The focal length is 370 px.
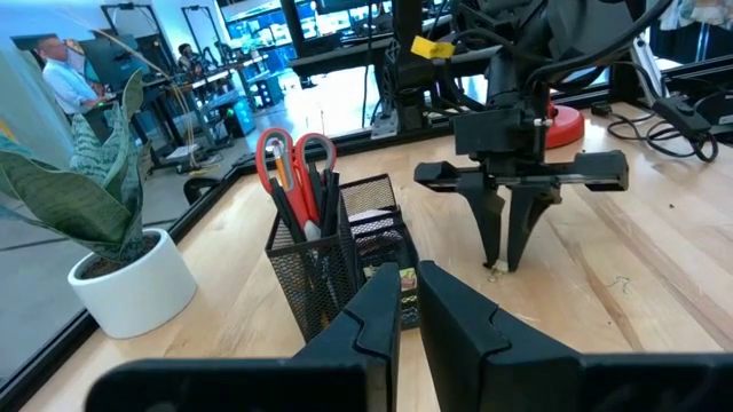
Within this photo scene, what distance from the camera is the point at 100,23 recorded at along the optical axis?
3774 millimetres

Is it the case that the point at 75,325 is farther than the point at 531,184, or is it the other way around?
the point at 75,325

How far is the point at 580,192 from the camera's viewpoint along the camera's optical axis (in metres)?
0.408

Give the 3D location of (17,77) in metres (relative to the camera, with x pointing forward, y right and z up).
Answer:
(3.564, -3.410, 1.287)

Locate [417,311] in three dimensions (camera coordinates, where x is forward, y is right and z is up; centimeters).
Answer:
(29.8, 3.8, -8.2)

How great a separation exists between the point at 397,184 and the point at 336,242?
27.6cm

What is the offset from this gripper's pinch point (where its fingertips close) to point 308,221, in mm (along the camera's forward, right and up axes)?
(175, -57, 10)

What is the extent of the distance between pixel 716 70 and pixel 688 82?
0.046m

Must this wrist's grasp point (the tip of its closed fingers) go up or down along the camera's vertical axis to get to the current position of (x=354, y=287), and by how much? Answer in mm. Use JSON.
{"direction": "down", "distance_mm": 45}

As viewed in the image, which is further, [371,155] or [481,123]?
[371,155]

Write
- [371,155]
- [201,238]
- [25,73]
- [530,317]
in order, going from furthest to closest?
[25,73], [371,155], [201,238], [530,317]

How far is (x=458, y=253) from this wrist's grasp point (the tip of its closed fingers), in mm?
270

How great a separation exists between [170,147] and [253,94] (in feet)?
3.831

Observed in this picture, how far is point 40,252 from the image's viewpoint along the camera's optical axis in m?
2.852

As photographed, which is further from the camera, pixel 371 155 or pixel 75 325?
pixel 371 155

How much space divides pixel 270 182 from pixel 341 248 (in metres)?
0.074

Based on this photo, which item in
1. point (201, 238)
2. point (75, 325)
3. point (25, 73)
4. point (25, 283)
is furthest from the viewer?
point (25, 73)

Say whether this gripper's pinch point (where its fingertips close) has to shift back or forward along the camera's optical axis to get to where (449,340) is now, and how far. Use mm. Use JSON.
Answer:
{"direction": "back", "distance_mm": 35}

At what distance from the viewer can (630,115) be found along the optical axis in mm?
563

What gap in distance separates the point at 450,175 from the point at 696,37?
3342mm

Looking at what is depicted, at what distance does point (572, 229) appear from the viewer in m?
0.358

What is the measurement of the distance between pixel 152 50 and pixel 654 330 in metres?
4.648

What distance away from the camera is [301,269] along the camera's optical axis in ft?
0.903

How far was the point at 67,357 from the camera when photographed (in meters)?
0.360

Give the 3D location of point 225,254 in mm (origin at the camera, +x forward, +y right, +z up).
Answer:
(475, -186, -57)

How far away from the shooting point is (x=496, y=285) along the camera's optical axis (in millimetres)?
316

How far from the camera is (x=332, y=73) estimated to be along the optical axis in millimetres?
1261
